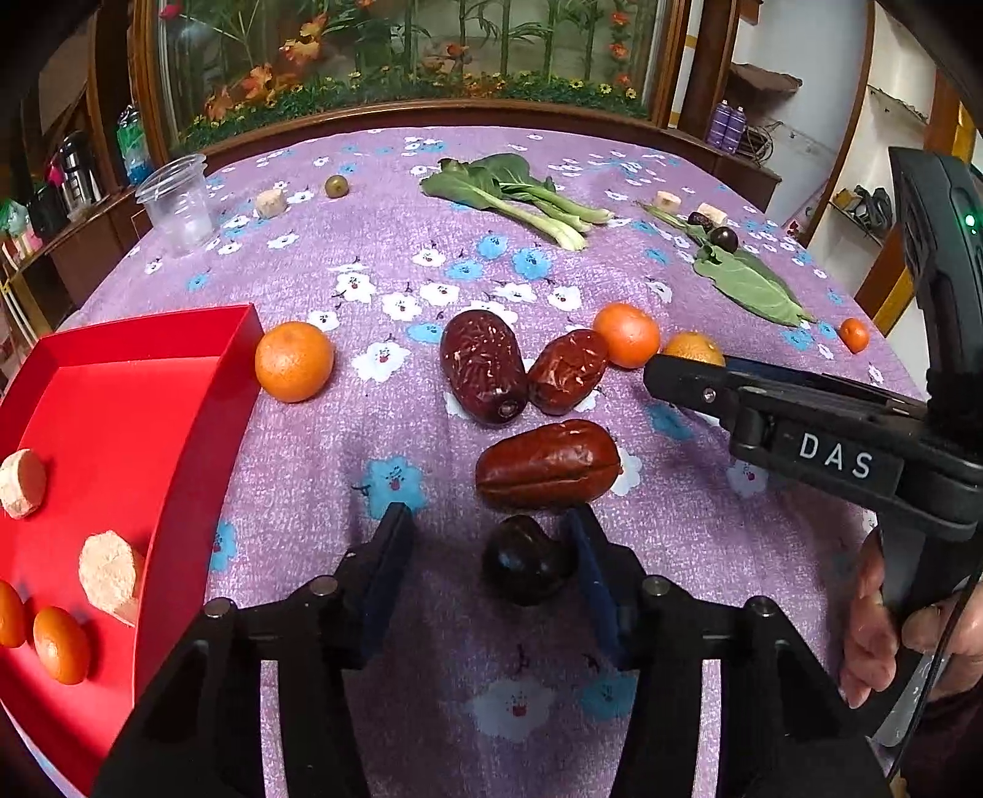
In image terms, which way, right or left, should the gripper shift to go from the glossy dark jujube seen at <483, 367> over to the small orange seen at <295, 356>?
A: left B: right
A
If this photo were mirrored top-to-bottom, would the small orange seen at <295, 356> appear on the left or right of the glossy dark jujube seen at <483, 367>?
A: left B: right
A
